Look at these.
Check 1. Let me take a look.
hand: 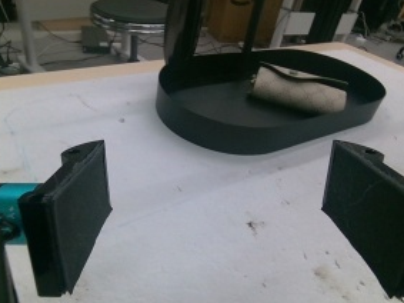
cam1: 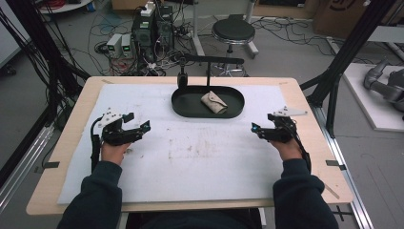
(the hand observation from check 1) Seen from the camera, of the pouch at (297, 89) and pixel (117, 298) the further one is the pouch at (297, 89).
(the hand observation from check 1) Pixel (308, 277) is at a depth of 18.9 centimeters.
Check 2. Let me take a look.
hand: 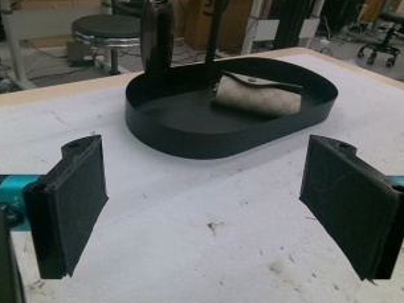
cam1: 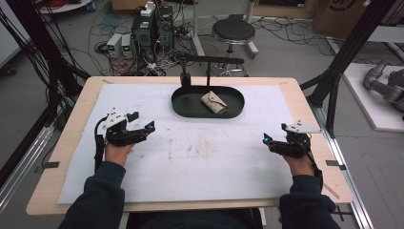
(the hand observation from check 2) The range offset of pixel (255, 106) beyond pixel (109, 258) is 18.2 centimeters.
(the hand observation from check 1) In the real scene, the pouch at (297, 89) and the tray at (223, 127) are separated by 13.6 centimeters, point to point.
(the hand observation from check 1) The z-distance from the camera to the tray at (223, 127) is 26.3 centimeters.
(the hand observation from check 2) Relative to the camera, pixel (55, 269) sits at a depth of 7.3 centimeters.
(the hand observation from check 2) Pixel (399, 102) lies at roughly 49.0 centimeters from the camera.
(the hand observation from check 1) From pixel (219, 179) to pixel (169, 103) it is 8.6 centimeters.
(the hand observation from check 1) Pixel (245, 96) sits 38.2 centimeters from the camera.
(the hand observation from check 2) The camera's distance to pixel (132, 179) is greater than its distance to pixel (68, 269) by 16.8 centimeters.
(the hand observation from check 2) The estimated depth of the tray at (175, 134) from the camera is 26.3 centimeters.
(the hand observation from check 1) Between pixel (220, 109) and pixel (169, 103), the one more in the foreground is pixel (169, 103).
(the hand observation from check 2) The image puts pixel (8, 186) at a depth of 7.4 centimeters.
